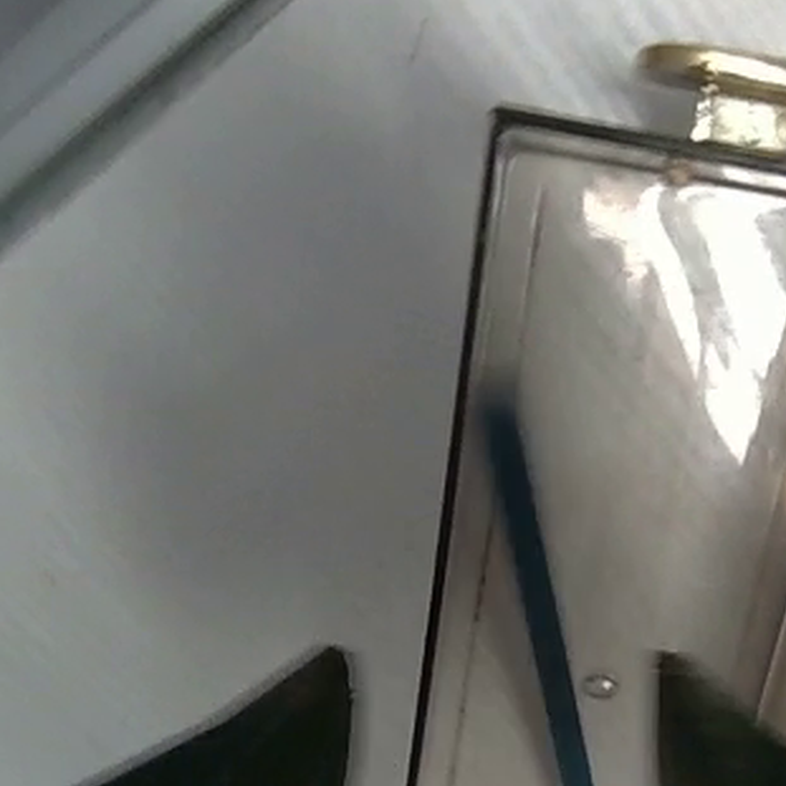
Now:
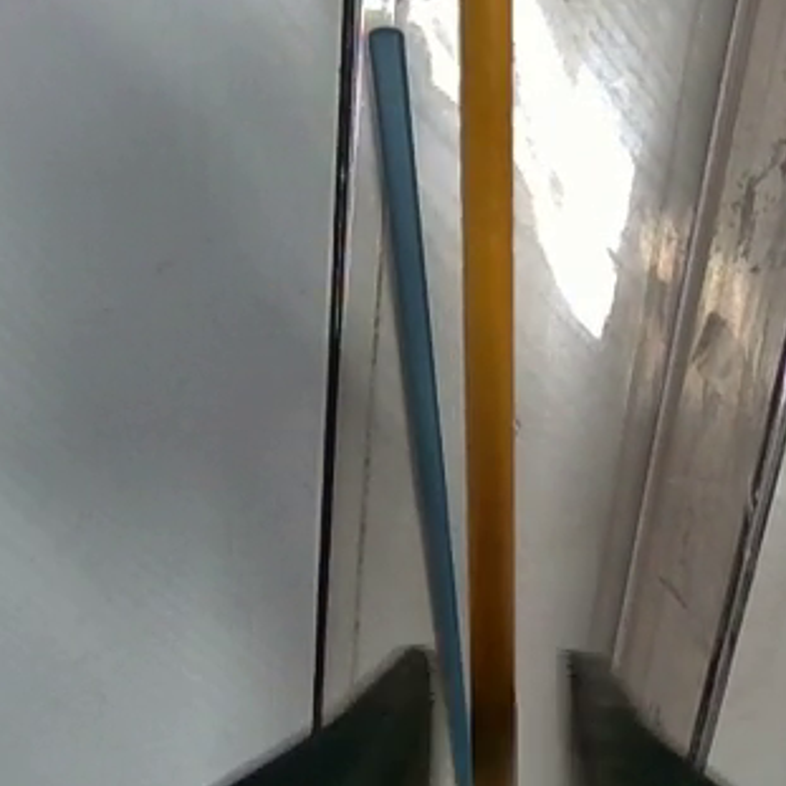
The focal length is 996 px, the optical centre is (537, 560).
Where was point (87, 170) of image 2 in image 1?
[223, 432]
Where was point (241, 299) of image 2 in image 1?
[357, 553]
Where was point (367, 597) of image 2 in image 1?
out of view
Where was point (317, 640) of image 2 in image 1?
out of view
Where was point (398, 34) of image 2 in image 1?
[528, 322]
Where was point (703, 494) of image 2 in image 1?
out of view
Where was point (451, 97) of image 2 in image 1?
[576, 380]
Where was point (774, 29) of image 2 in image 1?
out of view
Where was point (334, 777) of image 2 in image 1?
on the gripper
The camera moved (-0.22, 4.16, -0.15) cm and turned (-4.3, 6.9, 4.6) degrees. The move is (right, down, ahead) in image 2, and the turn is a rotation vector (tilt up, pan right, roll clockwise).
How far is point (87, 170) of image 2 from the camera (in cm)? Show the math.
Same point in image 1: (223, 432)
Lens distortion: small
With the camera's turn undone = (223, 432) rotated by (4.3, -6.9, -4.6) degrees = (67, 379)
Disparity in y = 379 - 170 = 209 px
Pixels from centre = 379 - 560 = -181 px
Depth = (focal length * move down - pixels from centre * move ahead) / disparity = (996 * 4.16 - (-181) * (-0.15)) / 209 = (4143.36 - 27.15) / 209 = 4116.21 / 209 = 19.7 cm
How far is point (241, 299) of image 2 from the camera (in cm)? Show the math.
Same point in image 1: (357, 553)
Lens distortion: small
With the camera's turn undone = (357, 553) rotated by (4.3, -6.9, -4.6) degrees = (226, 497)
Disparity in y = 497 - 299 = 198 px
Pixels from centre = 497 - 560 = -63 px
Depth = (focal length * move down - pixels from centre * move ahead) / disparity = (996 * 4.16 - (-63) * (-0.15)) / 198 = (4143.36 - 9.45) / 198 = 4133.91 / 198 = 20.9 cm
